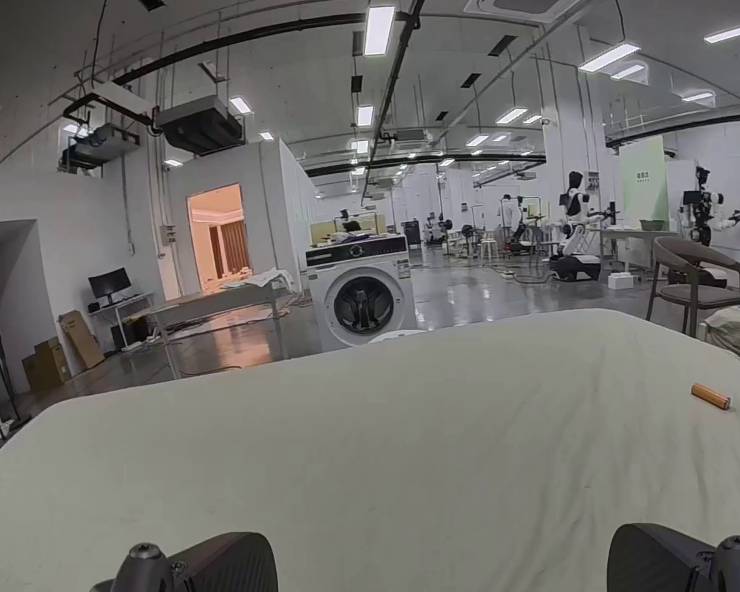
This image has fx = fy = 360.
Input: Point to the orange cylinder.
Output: (x=711, y=397)
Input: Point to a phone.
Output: No phone in this image
